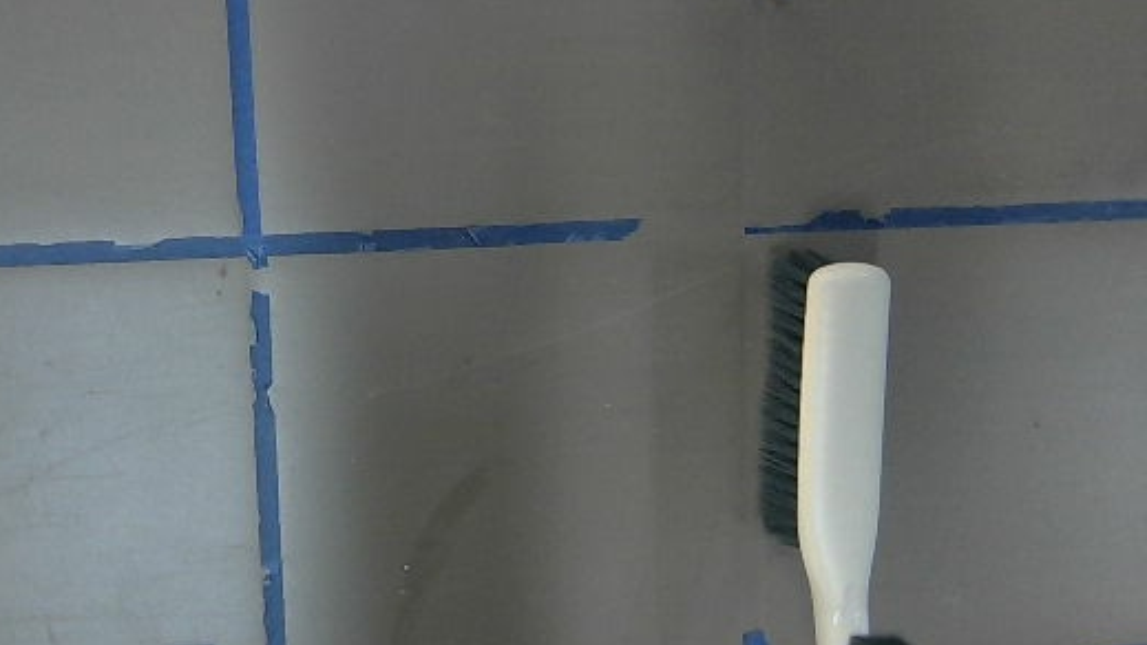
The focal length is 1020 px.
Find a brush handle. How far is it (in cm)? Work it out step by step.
Pixel: (849, 297)
Edges: (801, 543), (874, 547)
Size in pixels = sqrt((874 - 801)^2 + (547 - 543)^2) = 73 px
Physical size ≈ 3.4 cm
Depth = focal length * physical size / size in pixels = 1020 * 3.4 / 73 = 47.5 cm
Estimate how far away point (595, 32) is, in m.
0.485
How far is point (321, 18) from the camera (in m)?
0.473
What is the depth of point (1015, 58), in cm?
50.7
